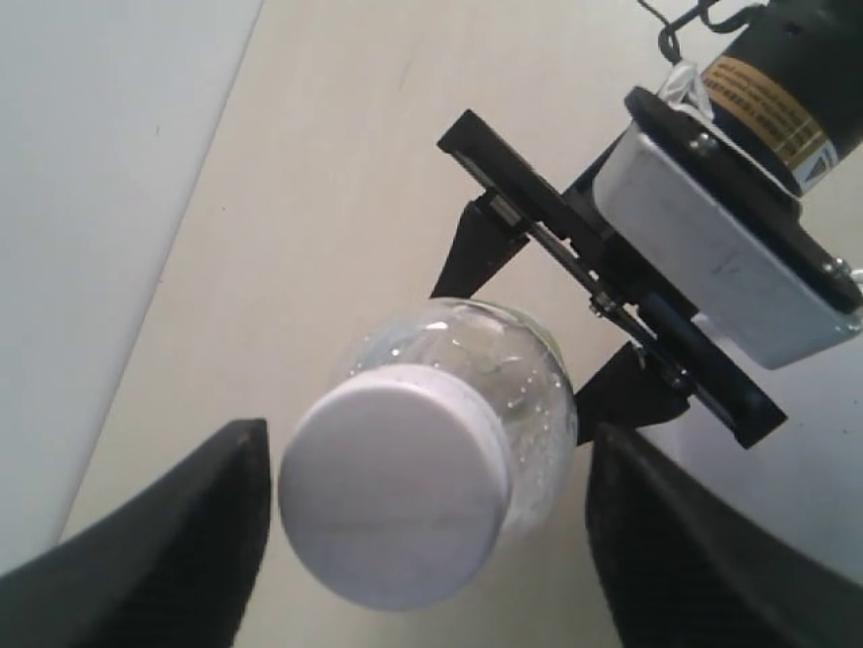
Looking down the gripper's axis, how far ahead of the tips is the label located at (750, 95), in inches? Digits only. 4.8
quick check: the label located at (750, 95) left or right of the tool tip right
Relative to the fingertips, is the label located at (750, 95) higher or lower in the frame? higher
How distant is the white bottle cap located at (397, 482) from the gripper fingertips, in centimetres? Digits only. 1.9
